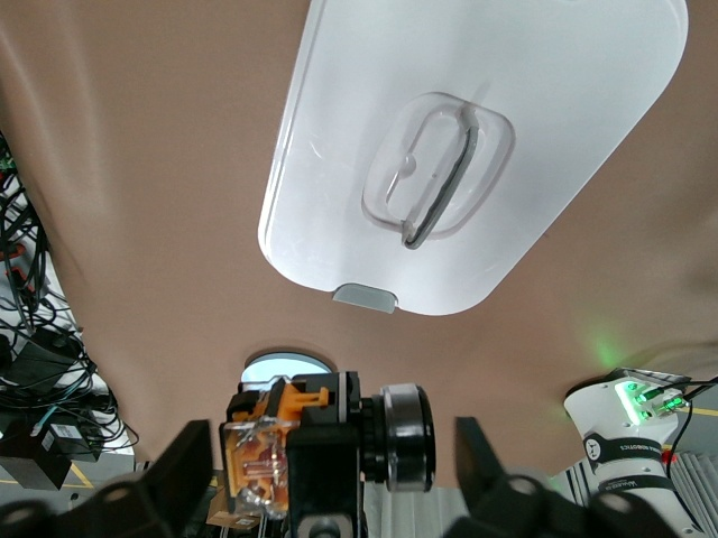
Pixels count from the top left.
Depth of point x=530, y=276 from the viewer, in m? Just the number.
0.636
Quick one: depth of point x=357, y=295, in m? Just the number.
0.428
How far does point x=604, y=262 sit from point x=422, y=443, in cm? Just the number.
53.1
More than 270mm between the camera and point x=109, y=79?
Yes.
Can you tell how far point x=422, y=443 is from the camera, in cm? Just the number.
19.8
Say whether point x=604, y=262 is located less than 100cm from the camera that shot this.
Yes.
